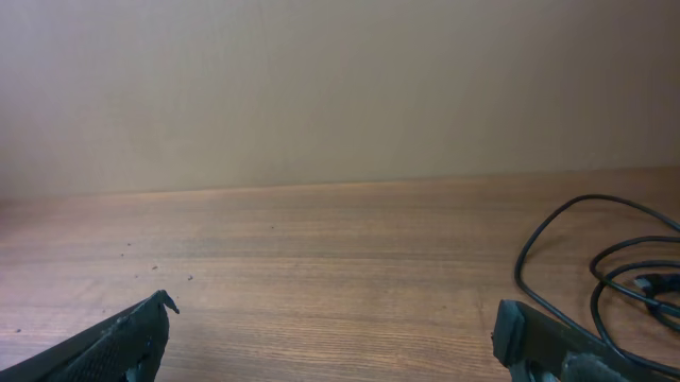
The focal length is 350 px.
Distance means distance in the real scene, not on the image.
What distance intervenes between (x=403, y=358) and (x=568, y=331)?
0.249 meters

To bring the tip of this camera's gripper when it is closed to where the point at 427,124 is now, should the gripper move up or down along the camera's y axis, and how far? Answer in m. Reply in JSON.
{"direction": "up", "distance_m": 0.145}

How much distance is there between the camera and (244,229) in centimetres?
53.3

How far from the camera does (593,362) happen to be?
0.063 meters

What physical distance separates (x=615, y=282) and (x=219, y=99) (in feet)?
2.025

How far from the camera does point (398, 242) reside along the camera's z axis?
45.0cm

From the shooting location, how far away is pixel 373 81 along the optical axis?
564mm

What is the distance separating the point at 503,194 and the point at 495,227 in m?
0.099

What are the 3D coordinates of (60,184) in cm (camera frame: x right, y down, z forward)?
(-63.0, -1.4, 77.8)

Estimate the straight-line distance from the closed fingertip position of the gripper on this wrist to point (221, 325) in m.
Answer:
0.307

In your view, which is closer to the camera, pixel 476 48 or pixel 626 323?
pixel 626 323

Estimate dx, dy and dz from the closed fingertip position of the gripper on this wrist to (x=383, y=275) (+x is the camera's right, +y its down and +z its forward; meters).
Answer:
(0.053, 0.063, 0.300)

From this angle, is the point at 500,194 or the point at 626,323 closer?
the point at 626,323

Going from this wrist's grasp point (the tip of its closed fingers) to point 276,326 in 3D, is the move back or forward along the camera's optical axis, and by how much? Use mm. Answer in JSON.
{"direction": "forward", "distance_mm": 252}

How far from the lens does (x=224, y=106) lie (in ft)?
2.060

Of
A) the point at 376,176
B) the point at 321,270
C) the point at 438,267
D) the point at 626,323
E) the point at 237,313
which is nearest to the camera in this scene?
the point at 626,323

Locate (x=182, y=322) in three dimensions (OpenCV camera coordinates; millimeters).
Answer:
(-166, 142, 369)

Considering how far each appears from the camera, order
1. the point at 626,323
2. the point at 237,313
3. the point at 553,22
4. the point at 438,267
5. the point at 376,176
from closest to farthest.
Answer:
the point at 626,323 < the point at 237,313 < the point at 438,267 < the point at 553,22 < the point at 376,176

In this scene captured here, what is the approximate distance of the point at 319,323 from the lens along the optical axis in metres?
0.342

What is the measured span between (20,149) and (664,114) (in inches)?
47.62

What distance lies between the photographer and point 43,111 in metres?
0.699

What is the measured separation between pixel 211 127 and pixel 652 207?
2.275 feet

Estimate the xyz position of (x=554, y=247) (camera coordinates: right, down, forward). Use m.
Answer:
(0.253, 0.067, 0.398)

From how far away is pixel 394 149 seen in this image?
607 millimetres

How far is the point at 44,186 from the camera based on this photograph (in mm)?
787

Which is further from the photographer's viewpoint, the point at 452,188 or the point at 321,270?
the point at 452,188

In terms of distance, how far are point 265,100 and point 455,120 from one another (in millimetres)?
328
